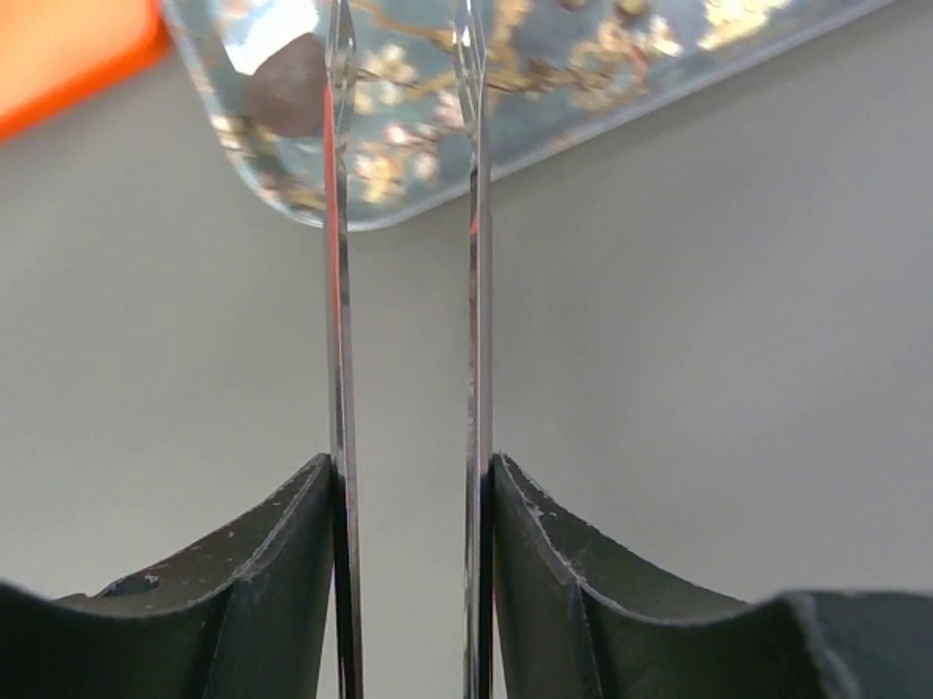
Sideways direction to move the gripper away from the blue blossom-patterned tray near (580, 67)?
left

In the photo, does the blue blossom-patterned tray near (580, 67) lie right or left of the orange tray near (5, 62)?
right

